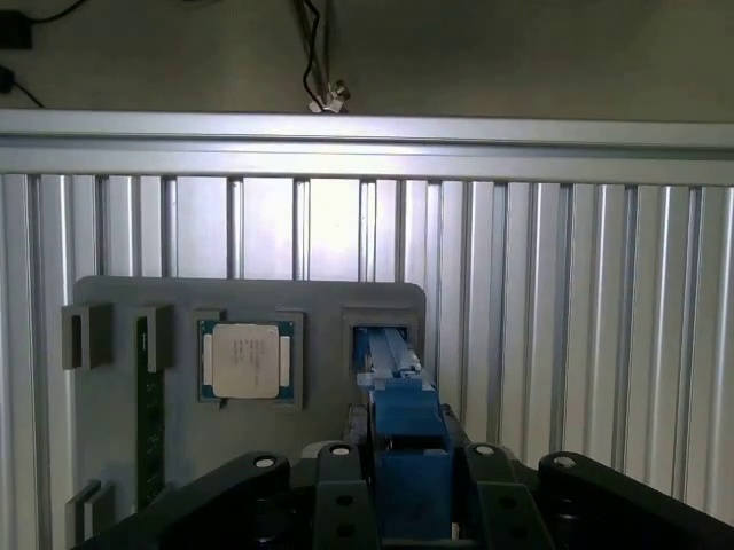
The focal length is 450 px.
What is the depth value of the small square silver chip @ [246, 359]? 25.0 cm
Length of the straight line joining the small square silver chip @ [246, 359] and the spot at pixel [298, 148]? 12.6 cm
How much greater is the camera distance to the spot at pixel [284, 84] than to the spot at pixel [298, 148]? 80.7 cm
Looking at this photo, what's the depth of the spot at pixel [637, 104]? 109.7 cm
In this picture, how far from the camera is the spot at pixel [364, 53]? 107.0 cm
